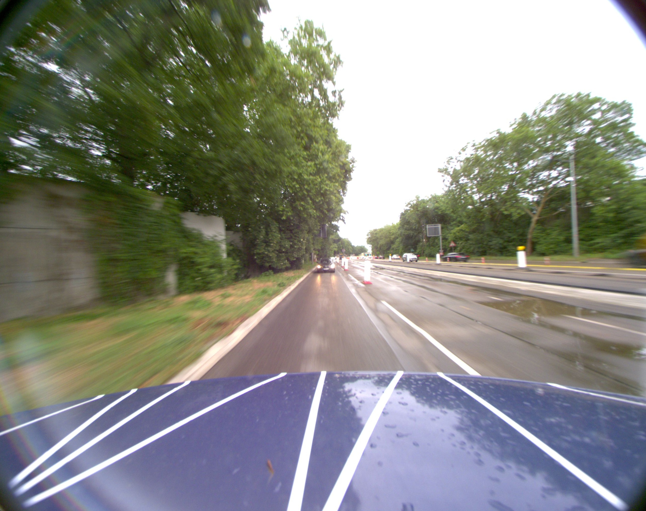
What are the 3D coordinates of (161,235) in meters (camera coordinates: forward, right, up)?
(8.71, -6.27, 0.85)

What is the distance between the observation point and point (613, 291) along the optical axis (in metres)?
7.70

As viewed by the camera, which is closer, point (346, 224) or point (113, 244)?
point (113, 244)

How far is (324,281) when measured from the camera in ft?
51.3

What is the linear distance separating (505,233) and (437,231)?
15009 millimetres

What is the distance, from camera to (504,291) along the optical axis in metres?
9.28

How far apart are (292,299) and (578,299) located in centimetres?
979

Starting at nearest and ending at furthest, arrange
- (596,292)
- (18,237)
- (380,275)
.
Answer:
(18,237), (596,292), (380,275)

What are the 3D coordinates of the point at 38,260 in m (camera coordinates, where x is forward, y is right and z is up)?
(6.48, -8.17, -0.08)

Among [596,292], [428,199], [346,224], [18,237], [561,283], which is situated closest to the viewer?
[18,237]

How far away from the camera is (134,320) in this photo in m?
5.64

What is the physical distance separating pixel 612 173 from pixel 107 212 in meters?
36.5

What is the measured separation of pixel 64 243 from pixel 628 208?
119 feet

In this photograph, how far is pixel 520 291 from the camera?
9432 millimetres

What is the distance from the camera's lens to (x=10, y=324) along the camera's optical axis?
241 inches

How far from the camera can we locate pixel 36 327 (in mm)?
5905

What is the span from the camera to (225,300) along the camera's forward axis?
8.23 m

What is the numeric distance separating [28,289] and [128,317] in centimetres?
282

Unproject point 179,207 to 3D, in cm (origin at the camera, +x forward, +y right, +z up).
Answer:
(997, -638, 223)

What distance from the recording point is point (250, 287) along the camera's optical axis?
39.2 feet

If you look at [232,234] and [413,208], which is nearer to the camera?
[232,234]

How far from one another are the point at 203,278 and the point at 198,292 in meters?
0.63
